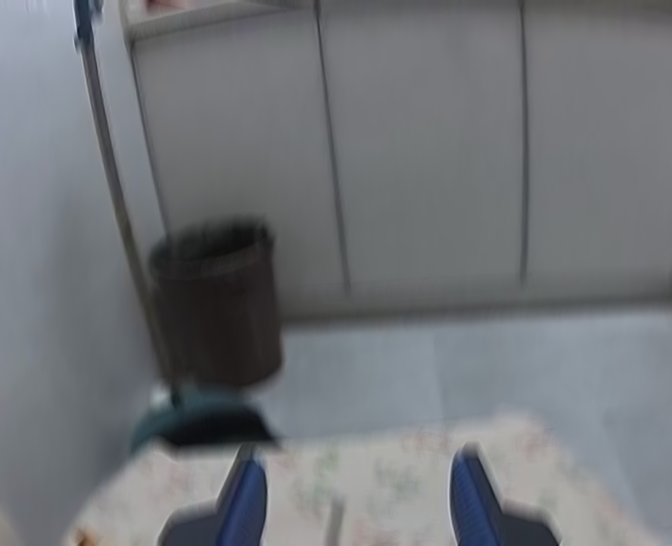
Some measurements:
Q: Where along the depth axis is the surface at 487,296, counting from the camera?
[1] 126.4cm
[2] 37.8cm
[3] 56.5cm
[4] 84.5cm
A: 1
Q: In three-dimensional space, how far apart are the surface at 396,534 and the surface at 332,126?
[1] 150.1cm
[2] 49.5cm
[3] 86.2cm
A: 3
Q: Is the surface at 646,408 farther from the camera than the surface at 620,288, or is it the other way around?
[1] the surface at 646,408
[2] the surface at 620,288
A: 2
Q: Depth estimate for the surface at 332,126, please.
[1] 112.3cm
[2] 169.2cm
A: 1
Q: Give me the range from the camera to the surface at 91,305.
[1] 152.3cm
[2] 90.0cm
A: 2
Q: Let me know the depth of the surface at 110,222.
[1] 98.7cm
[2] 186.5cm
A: 1
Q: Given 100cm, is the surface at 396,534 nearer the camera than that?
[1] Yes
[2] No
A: 1
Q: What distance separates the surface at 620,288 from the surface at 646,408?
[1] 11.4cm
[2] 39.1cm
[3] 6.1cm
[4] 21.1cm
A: 2
